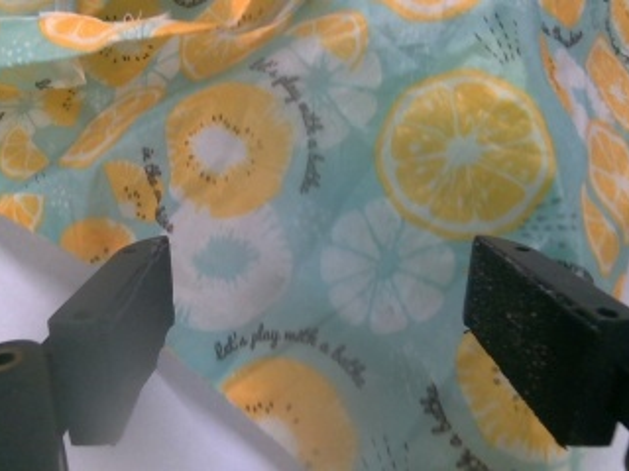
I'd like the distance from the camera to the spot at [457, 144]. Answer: I'd say 13.5 cm.
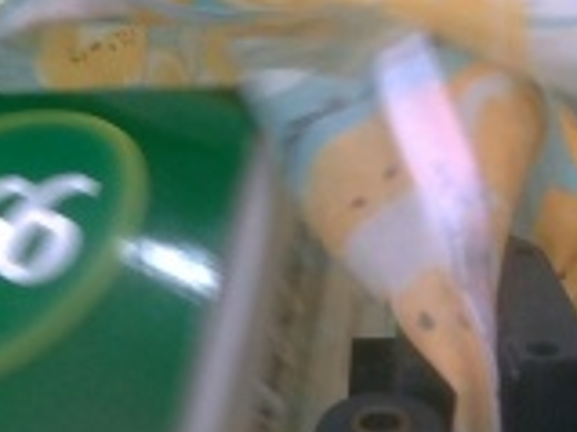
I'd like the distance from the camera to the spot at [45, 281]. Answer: I'd say 12.0 cm.
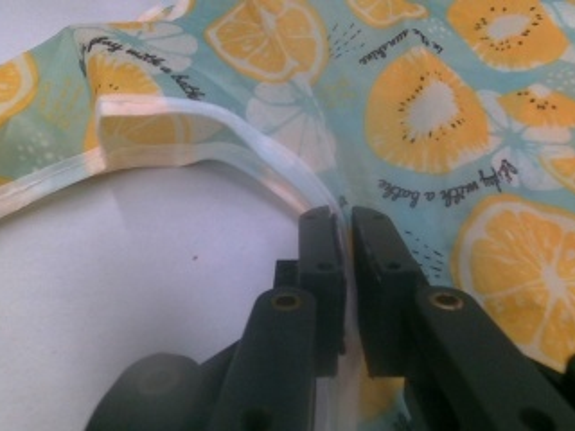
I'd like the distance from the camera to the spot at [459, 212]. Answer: I'd say 9.6 cm.
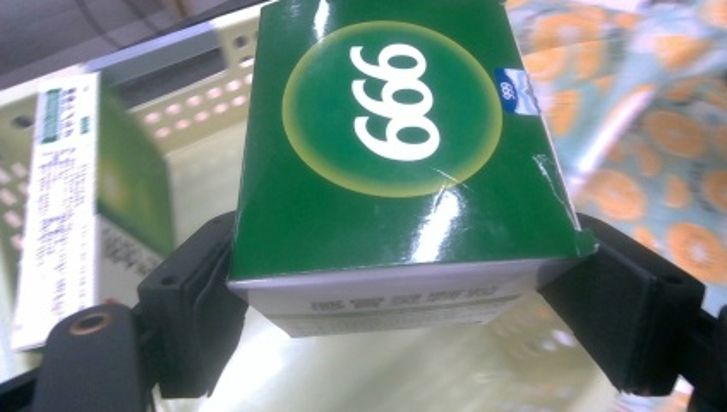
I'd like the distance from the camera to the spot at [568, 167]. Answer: I'd say 18.3 cm.
